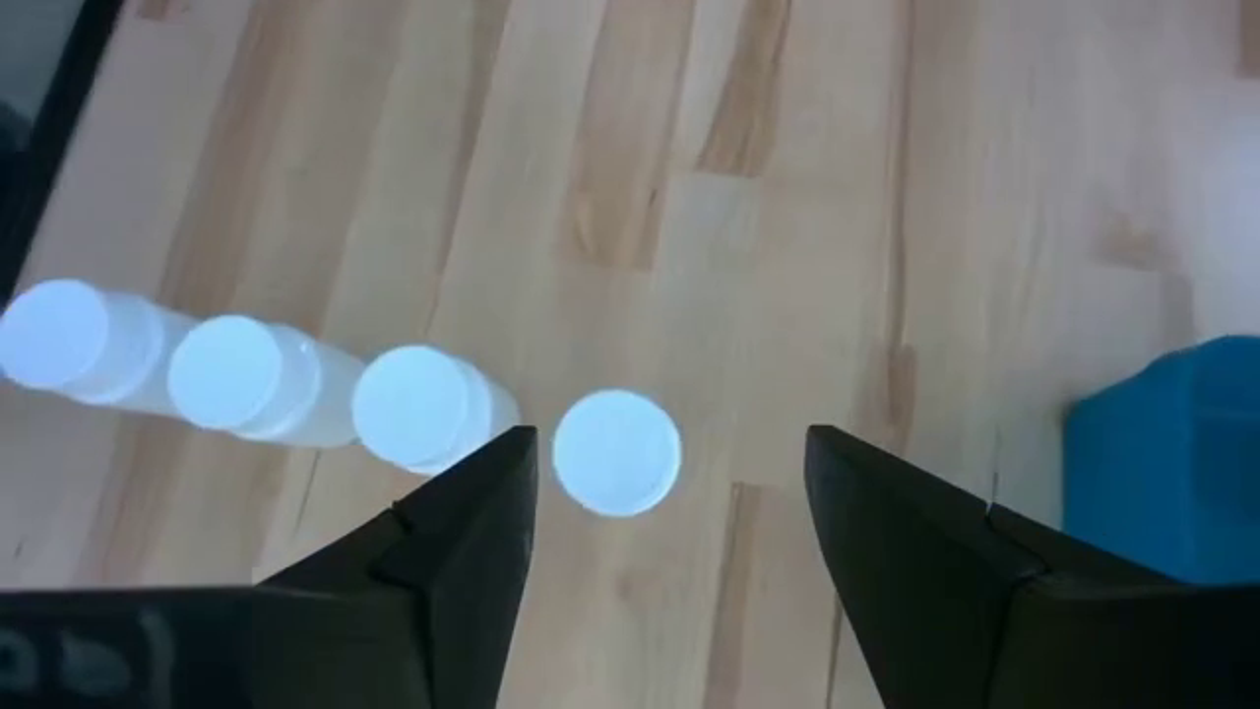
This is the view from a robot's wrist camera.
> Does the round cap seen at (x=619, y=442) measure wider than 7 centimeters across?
no
